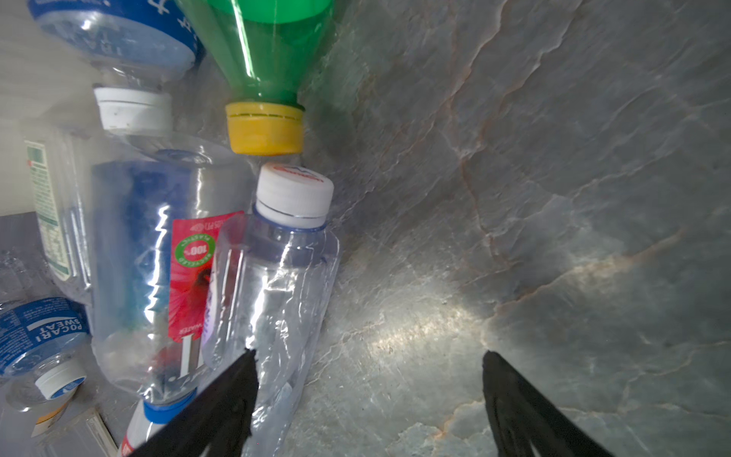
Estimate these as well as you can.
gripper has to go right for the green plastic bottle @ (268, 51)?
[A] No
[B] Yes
[A]
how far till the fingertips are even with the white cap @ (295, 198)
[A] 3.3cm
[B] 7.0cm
[A]
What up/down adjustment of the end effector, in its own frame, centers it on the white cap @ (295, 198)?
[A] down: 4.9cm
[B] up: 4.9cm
[B]
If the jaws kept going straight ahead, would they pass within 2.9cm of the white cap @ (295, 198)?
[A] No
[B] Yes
[A]
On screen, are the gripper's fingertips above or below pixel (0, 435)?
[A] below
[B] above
[B]
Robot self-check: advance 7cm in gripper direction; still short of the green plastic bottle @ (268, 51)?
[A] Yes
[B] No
[B]
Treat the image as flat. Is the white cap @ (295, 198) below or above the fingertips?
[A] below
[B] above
[B]
